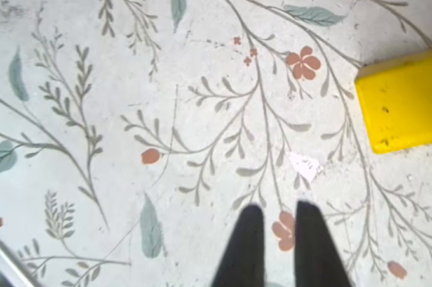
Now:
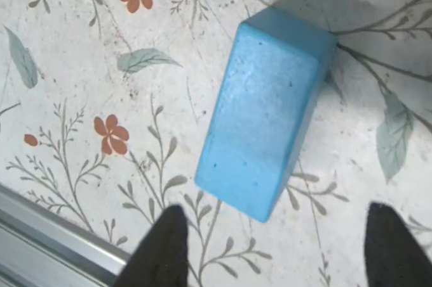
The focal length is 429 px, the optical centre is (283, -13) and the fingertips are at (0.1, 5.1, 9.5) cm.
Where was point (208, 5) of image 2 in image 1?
[358, 282]
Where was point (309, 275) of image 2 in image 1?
out of view
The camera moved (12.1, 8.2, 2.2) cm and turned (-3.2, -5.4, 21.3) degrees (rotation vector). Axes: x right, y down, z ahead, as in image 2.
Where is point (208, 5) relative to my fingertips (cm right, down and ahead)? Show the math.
In image 1: (358, 282)
Lens distortion: small
Without the rotation = (358, 282) rotated by (3.2, 5.4, -21.3) degrees = (495, 203)
Disparity in x = 495 - 208 = 287 px
Pixels from centre = 495 - 283 = 212 px
Depth = (focal length · move right - pixels from centre · move ahead) / disparity = (429 · 12.1 - 212 · 2.2) / 287 = (5190.9 - 466.4) / 287 = 4724.5 / 287 = 16.5 cm
Right of the camera = (x - centre x) · depth / focal length = (208 - 283) · 16.5 / 429 = -2.9 cm
Down from the camera = (y - centre y) · depth / focal length = (5 - (-13)) · 16.5 / 429 = 0.7 cm
Offset = (right, down, depth) - fingertips = (-2.9, 0.7, 16.5) - (0.1, 5.1, 9.5) = (-3.0, -4.4, 7.0) cm
Between the fingers? no
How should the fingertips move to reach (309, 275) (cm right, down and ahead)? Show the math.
In image 1: out of view, so can't triangulate
Depth ≈ 16.8 cm
Right of the camera ≈ 1.0 cm
Down from the camera ≈ 10.6 cm
Offset = (right, down, depth) - fingertips = (1.0, 10.6, 16.8) - (0.1, 5.1, 9.5) = (0.9, 5.5, 7.3) cm
Between the fingers? no
